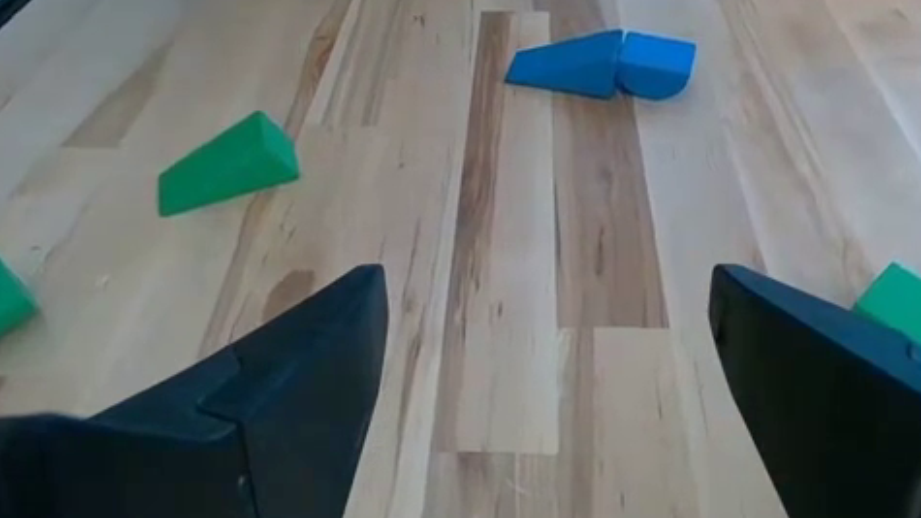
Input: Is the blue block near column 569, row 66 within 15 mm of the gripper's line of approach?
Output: no
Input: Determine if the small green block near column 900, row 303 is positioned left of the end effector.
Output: no
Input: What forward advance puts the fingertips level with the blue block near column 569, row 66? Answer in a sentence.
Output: The forward offset of the blue block near column 569, row 66 from the gripper's fingertips along the gripper's pointing direction is 245 mm.
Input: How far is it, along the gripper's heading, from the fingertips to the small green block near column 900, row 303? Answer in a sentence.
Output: Along the gripper's pointing direction, the small green block near column 900, row 303 lies ahead of the fingertips by 99 mm.
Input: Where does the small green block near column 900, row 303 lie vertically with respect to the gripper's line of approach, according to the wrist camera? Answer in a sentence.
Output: Aligning the fingers with the small green block near column 900, row 303, as seen in the wrist camera, takes a vertical move of 63 mm down.
